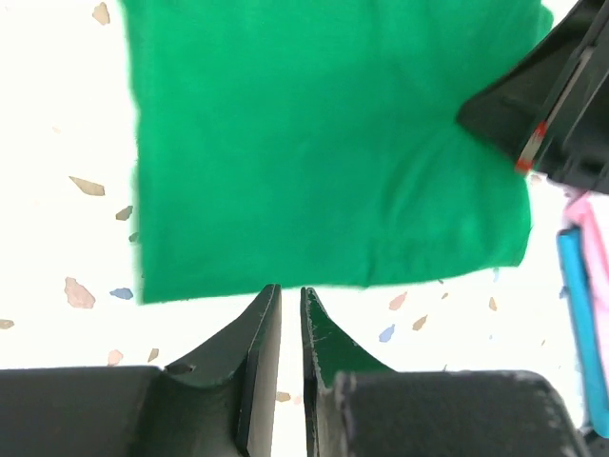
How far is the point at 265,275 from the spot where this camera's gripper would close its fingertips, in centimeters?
9.1

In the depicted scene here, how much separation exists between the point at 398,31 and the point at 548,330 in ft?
1.06

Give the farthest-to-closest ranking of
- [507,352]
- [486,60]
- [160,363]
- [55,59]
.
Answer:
[507,352], [486,60], [160,363], [55,59]

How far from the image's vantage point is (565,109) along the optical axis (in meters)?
0.14

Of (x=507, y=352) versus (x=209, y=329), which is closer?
(x=209, y=329)

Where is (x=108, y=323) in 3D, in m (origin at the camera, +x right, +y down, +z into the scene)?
(-0.114, 0.052, 0.207)

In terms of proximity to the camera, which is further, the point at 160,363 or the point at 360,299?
the point at 360,299

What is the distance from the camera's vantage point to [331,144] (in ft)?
0.77

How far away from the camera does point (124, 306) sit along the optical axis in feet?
0.69

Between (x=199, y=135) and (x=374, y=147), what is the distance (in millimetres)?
110

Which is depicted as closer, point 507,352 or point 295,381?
point 295,381

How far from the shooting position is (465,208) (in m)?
0.26

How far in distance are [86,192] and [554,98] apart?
0.737ft

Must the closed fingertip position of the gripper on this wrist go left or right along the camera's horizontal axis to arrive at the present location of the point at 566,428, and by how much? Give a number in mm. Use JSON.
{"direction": "right", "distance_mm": 30}

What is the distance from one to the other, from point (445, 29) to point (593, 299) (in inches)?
11.67

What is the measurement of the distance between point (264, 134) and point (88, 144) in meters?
0.09

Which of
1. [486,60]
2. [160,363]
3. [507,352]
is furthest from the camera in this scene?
[507,352]

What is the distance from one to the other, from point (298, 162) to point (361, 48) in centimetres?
8.1

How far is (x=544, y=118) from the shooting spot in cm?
14.9

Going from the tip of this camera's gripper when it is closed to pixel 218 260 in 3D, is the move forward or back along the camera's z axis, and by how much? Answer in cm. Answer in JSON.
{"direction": "forward", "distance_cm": 7.6}

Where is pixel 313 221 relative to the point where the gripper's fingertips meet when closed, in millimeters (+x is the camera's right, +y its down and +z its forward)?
(10, -31, 92)

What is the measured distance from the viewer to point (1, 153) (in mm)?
179

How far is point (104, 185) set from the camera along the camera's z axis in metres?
0.20

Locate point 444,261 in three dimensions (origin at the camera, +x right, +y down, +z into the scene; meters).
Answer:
(0.098, 0.022, 0.270)

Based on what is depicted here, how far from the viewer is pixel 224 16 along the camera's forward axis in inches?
8.06

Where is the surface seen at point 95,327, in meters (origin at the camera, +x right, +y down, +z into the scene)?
(-0.120, 0.053, 0.204)

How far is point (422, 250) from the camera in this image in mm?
264
